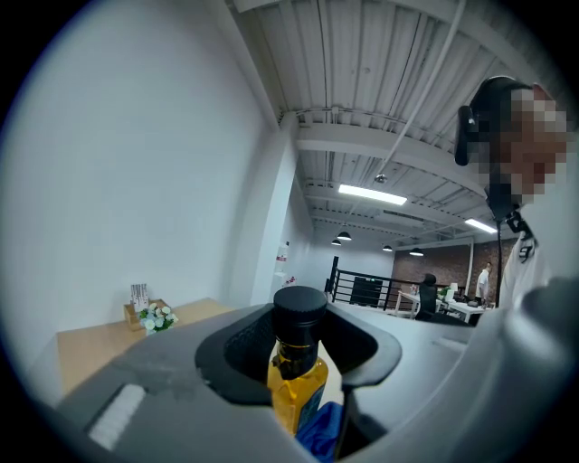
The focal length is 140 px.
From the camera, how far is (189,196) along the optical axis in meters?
0.678

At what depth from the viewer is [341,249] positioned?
4639mm

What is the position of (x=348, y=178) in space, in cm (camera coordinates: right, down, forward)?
(121.9, -120.0, 272.9)

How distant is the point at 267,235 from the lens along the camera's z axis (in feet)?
4.346

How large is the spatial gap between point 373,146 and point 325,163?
117.6 centimetres

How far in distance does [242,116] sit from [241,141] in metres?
0.220

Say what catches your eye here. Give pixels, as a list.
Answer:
- bottle (295, 398)
- black cap (298, 307)

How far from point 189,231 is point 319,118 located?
77.50 inches

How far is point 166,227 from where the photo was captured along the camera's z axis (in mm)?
571

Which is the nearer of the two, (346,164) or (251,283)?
(251,283)

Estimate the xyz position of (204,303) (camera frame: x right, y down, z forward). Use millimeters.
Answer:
(-633, 500, 813)

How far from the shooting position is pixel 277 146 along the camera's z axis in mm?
1370

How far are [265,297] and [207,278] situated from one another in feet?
2.629

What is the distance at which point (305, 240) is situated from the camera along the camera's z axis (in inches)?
170.04

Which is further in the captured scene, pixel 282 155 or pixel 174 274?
pixel 282 155

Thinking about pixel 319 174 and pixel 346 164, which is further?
pixel 319 174

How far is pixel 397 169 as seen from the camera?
1.969 metres

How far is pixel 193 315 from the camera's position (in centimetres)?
64.2
